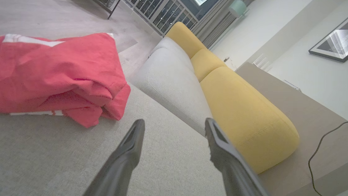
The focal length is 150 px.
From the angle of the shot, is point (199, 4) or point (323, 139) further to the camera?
point (199, 4)

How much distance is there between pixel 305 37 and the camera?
5.472 feet

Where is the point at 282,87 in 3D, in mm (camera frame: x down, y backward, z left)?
(-86, -1181, -852)

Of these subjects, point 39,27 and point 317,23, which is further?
point 317,23

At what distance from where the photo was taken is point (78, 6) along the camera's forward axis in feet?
5.00

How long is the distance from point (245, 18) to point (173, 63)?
2.30 meters

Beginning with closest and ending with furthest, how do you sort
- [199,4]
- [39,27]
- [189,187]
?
1. [189,187]
2. [39,27]
3. [199,4]

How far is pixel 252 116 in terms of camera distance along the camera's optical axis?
81.7 centimetres

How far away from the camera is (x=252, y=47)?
1.91 metres

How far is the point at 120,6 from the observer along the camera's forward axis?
9.634 ft

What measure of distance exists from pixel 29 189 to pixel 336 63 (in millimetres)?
1886

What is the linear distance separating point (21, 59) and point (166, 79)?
0.64 m

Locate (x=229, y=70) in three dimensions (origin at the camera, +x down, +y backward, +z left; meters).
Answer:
(-0.267, -1.453, -0.525)

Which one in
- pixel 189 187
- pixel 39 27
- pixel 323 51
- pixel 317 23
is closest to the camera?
pixel 189 187

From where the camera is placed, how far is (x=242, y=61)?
1854 millimetres

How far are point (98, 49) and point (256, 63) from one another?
1947 mm

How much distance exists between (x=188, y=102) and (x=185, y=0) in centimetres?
308.2

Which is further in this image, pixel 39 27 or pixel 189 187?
pixel 39 27

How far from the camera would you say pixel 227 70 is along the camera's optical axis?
143.1cm

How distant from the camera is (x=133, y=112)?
376mm

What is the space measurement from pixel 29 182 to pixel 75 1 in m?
1.97

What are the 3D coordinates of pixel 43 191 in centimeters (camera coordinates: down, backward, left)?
(11.0, -16.8, 15.3)

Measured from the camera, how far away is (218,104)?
1.10m
